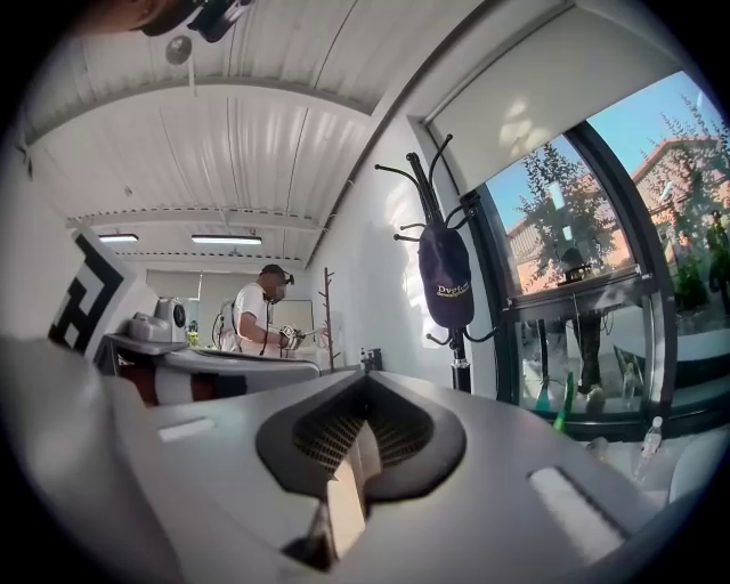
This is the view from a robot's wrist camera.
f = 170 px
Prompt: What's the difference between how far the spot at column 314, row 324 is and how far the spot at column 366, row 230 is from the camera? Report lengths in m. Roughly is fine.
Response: 2.1 m

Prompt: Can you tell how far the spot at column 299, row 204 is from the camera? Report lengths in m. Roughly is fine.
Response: 2.2 m

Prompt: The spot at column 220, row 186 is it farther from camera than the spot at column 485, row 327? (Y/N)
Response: Y

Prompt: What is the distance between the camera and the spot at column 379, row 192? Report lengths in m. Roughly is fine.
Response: 1.3 m

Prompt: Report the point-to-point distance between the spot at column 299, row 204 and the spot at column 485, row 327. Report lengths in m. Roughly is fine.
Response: 2.6 m

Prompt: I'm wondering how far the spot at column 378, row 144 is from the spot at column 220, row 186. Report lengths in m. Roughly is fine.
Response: 1.9 m

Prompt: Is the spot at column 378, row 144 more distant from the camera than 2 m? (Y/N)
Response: N

